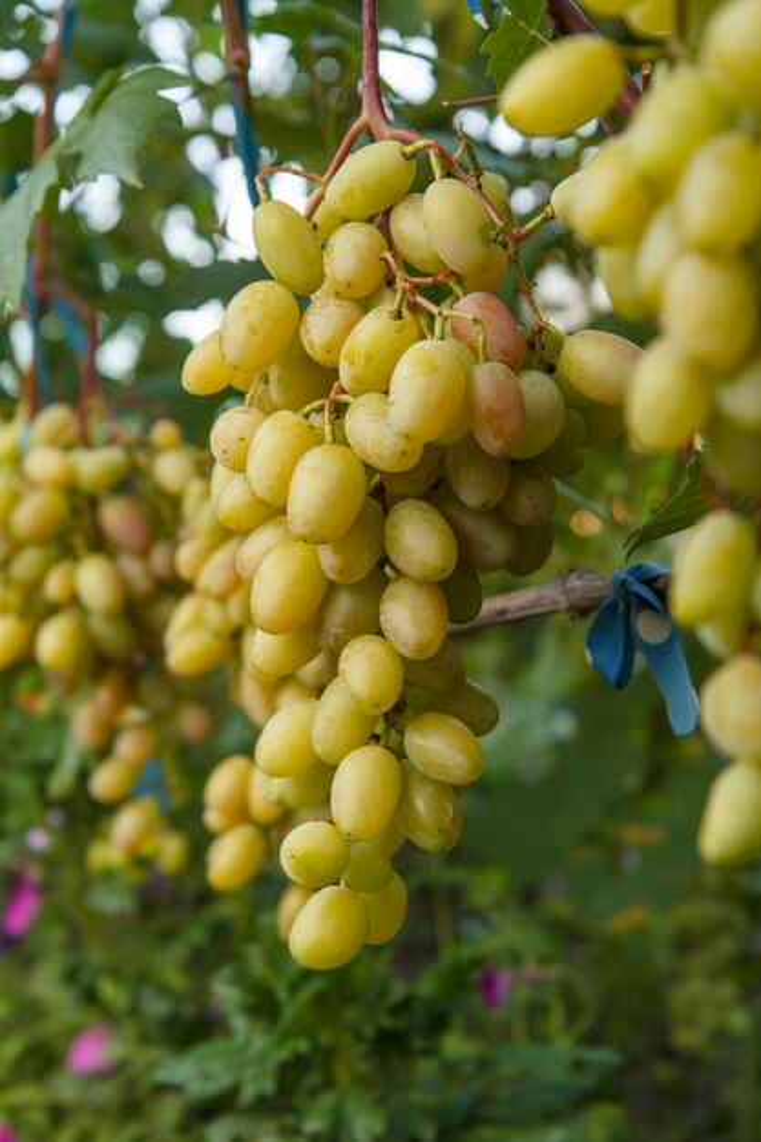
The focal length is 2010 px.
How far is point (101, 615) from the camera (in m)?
0.892
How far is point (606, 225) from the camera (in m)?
0.456
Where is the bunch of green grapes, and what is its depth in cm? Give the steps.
Position in the image: (373, 520)
Opposite edges: (314, 965), (416, 148)
Size in pixels = sqrt((416 - 314)^2 + (965 - 148)^2) = 823 px
True size: about 24.6 cm
Depth = focal length * true size / size in pixels = 2010 * 24.6 / 823 = 60.1 cm
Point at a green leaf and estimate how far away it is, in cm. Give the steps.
Position in the image: (676, 509)
Opposite edges: (628, 557), (705, 462)
Size in pixels = sqrt((705 - 628)^2 + (557 - 462)^2) = 122 px
True size: about 3.6 cm
Depth = focal length * true size / size in pixels = 2010 * 3.6 / 122 = 59.3 cm
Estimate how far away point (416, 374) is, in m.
0.546
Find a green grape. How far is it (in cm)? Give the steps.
Position in the image: (570, 77)
Opposite edges: (504, 117), (621, 55)
Size in pixels = sqrt((621 - 504)^2 + (117 - 55)^2) = 132 px
True size: about 3.2 cm
Depth = focal length * true size / size in pixels = 2010 * 3.2 / 132 = 48.7 cm
